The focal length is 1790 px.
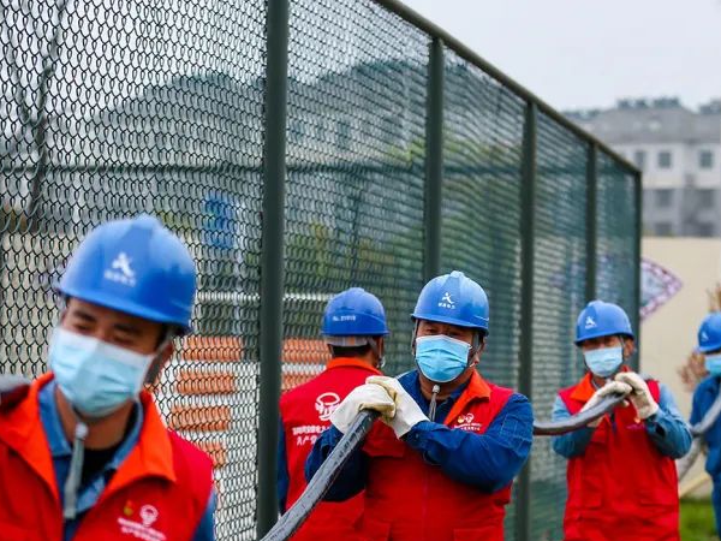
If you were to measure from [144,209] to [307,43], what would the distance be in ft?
5.98

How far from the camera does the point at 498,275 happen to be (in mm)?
10880

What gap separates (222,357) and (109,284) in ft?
10.6

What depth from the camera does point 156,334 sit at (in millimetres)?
3219

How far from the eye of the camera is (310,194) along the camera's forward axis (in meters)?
7.24

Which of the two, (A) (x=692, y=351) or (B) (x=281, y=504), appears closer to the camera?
(B) (x=281, y=504)

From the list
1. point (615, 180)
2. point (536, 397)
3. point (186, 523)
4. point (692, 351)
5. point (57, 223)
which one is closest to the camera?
point (186, 523)

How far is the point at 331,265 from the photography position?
7495 mm

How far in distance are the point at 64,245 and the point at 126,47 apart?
695 mm

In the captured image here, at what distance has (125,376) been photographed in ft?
10.3

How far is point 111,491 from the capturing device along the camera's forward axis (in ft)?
10.2

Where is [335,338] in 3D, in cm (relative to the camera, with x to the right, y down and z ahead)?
(-10, 26, 693)

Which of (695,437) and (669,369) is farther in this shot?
(669,369)

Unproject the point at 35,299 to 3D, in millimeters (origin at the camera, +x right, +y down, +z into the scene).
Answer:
(-876, 80, 4876)

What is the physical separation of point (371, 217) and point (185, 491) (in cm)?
487

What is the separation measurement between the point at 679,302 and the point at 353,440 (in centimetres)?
1500

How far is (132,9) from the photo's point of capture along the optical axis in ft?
17.6

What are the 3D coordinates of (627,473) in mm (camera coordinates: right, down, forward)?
(1189, 901, 7924)

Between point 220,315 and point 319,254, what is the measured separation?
1.16 metres

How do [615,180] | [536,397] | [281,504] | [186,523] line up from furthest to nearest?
[615,180] > [536,397] > [281,504] > [186,523]

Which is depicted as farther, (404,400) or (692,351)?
(692,351)

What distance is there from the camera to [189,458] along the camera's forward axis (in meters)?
3.34

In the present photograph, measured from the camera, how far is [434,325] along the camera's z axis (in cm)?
582
